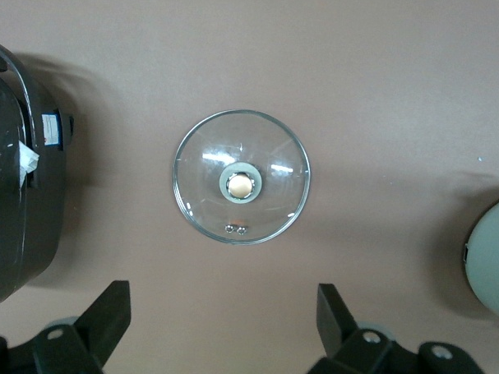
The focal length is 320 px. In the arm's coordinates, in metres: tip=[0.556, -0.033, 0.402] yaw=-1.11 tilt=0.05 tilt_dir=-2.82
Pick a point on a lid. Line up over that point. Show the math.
Lid: pixel (242, 173)
Spot straight below the gripper: (239, 190)
Gap right in the image ≈ 0.007 m
Gap up in the image ≈ 0.027 m
Image right, in the arm's axes = (cos(yaw), sin(yaw)) = (cos(-1.11), sin(-1.11)) = (0.445, -0.896)
Image up, in the arm's axes = (-sin(yaw), cos(yaw)) = (0.896, 0.445)
Move = gap right × image right + gap up × image up = 0.007 × (0.445, -0.896) + 0.027 × (0.896, 0.445) = (0.027, 0.006) m
New position = tip + move = (0.556, -0.033) + (0.027, 0.006) = (0.583, -0.027) m
Distance to move = √(0.027² + 0.006²) = 0.028 m
Already lined up (within 0.02 m)? 0.028 ≥ 0.02, so no
